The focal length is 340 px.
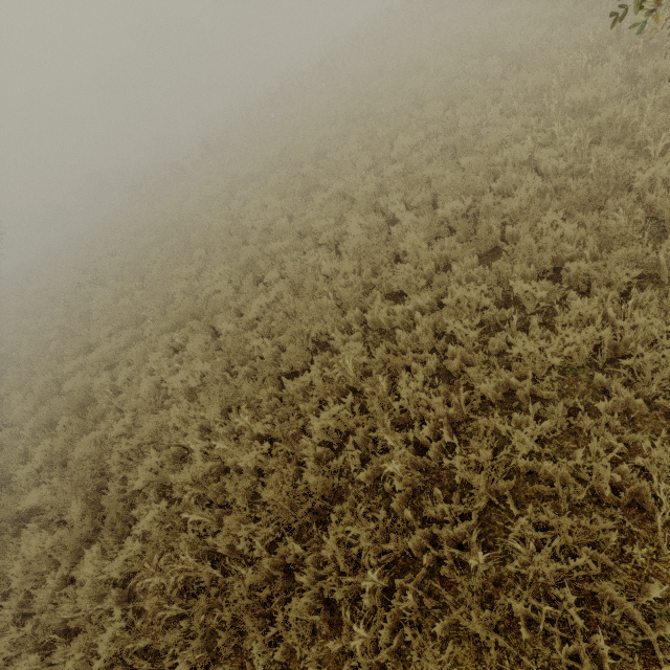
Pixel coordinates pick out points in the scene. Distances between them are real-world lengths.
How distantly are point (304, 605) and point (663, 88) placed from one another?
30.6 ft

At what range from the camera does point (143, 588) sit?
4.75 m

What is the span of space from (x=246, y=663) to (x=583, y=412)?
173 inches

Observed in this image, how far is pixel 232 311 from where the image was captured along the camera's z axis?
848 centimetres

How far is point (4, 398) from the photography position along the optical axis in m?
12.4

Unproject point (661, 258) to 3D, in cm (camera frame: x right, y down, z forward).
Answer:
(393, -93, 404)

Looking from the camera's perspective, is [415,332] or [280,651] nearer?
[280,651]

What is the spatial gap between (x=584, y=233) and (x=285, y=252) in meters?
6.64

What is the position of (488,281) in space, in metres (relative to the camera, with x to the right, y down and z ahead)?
(2.49, -0.88, 5.45)

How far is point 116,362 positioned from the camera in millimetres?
9609

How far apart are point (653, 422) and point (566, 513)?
1.34 meters

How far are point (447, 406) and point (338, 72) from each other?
89.8 feet

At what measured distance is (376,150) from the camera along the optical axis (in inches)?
424

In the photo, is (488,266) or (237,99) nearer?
(488,266)

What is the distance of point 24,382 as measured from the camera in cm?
1182

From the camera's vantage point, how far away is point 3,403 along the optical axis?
39.6 feet

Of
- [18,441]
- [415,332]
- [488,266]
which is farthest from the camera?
[18,441]

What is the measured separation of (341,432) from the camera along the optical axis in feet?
16.2

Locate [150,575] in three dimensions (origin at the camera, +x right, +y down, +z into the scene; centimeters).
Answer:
(-223, 291, 405)

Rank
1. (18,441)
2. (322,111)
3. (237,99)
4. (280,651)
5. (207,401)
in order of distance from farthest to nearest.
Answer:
(237,99) → (322,111) → (18,441) → (207,401) → (280,651)

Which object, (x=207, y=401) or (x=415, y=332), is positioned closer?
(x=415, y=332)
